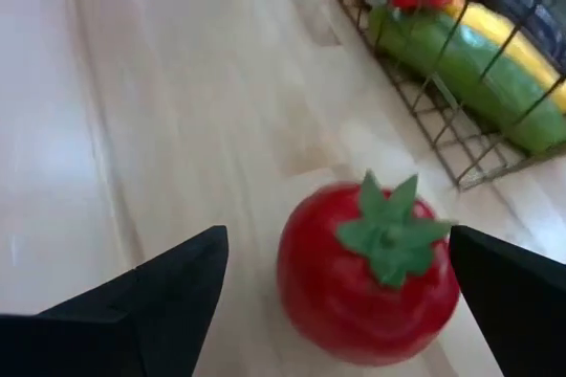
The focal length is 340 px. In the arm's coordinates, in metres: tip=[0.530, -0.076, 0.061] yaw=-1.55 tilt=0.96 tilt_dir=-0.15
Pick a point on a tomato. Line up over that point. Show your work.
Tomato: at (368, 273)
Going straight down, the gripper lands at: (347, 243)
Offset right in the picture ≈ 0.006 m
Offset up in the picture ≈ -0.009 m
Picture right, in the arm's axes = (cos(yaw), sin(yaw)) = (cos(-1.55), sin(-1.55)) = (0.021, -1.000)
Picture up, in the arm's axes = (-sin(yaw), cos(yaw)) = (1.000, 0.021)
Move = offset right × picture right + offset up × picture up = 0.006 × (0.021, -1.000) + (-0.009) × (1.000, 0.021) = (-0.009, -0.006) m
New position = tip + move = (0.530, -0.076) + (-0.009, -0.006) = (0.521, -0.082) m
Length of the move = √((-0.009)² + (-0.006)²) = 0.011 m
Lined up to begin with (within 0.02 m)? 0.011 < 0.02, so yes
